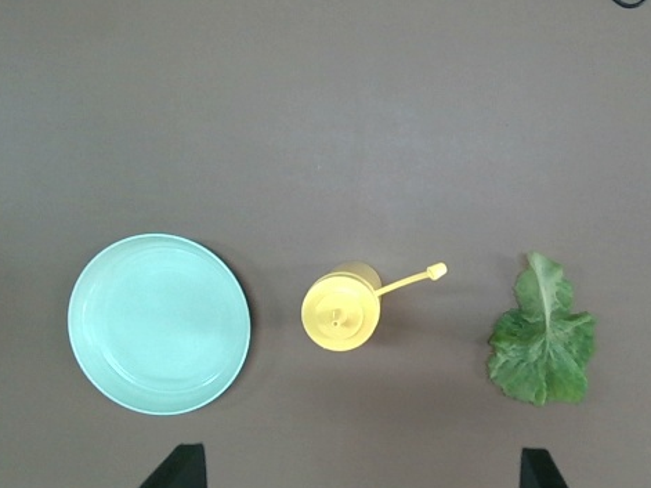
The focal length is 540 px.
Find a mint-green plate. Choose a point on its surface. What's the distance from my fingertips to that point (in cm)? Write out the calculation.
Where the fingertips would meet: at (369, 460), depth ≈ 16.4 cm
Mint-green plate: at (159, 315), depth ≈ 59.2 cm
Forward = object depth − fingertip depth = 59.2 − 16.4 = 42.8 cm
Right of the fingertips ≈ -26.1 cm
Down from the fingertips ≈ -0.4 cm
Straight-line distance = √(forward² + right² + down²) = √(42.8² + (-26.1)² + (-0.4)²) = 50.1 cm
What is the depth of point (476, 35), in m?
0.57
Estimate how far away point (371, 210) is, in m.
0.59
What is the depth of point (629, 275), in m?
0.59
